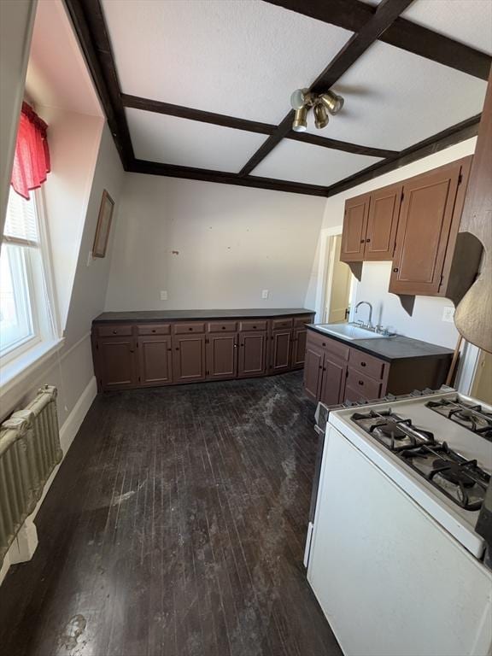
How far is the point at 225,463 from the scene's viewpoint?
213 cm

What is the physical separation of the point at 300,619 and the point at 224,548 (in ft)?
1.50

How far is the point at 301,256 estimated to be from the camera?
13.2 feet

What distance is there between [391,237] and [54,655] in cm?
308

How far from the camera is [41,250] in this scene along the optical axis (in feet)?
5.92

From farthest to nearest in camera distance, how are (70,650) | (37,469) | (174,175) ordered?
(174,175) > (37,469) > (70,650)

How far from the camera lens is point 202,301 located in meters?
3.76

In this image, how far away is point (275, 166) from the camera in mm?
2928

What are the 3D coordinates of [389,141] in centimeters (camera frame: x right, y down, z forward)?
(119, -155, 229)

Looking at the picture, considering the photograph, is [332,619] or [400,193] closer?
[332,619]

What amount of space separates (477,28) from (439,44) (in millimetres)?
142

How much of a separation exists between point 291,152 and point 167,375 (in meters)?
2.70

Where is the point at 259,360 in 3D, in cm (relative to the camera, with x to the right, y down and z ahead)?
(18, 43, 368)

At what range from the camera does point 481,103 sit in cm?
176

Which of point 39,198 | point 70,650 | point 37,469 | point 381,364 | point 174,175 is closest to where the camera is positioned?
point 70,650

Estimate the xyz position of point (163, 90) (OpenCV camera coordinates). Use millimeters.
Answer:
(-521, -1499, 1750)

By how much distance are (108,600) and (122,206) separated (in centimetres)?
329

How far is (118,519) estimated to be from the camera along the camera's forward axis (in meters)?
1.62

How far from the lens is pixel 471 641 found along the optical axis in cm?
61

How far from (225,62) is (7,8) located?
1014 mm

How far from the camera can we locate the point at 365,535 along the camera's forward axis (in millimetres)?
944

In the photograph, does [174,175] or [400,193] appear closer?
[400,193]
